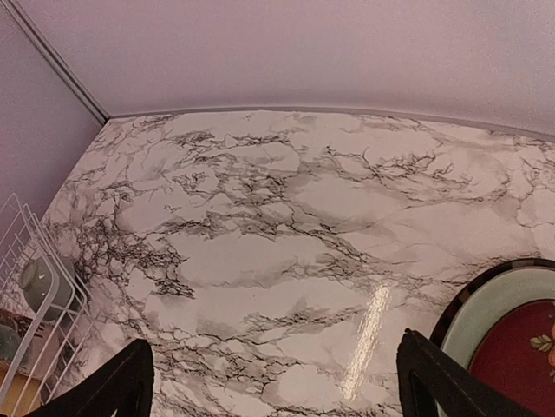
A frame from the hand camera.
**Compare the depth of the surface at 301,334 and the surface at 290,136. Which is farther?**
surface at 290,136

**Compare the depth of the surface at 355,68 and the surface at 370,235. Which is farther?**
surface at 355,68

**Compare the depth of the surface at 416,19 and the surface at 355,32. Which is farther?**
surface at 355,32

